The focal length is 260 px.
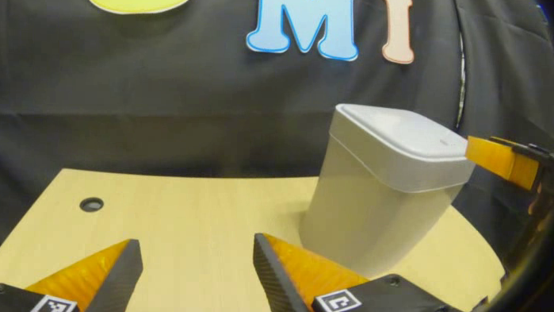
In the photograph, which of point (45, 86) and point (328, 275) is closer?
point (328, 275)

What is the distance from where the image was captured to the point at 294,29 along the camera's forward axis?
628mm

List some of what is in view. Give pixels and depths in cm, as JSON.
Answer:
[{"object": "wooden table", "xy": [170, 218], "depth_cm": 50.9}, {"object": "white desktop bin", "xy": [377, 210], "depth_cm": 32.8}, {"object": "tabletop", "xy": [91, 205], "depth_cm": 46.4}]

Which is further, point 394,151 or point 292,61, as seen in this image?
point 292,61

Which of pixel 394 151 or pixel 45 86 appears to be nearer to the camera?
pixel 394 151

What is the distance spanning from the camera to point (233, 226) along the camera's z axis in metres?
0.532

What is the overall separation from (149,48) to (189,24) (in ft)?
0.425

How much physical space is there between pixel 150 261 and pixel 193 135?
0.406 metres

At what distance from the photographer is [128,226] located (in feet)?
1.465

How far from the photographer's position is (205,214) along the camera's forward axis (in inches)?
21.59

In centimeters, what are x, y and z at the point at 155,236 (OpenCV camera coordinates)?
(-23.0, 19.2, 44.9)

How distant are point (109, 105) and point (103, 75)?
0.322 ft

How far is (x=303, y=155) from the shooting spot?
0.806 metres

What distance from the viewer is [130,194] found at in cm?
54.7

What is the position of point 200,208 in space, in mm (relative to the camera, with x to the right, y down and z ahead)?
(-173, 142, 565)

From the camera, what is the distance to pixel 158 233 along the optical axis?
1.504 ft

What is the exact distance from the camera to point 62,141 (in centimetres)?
54.9

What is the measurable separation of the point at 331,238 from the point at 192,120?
483mm
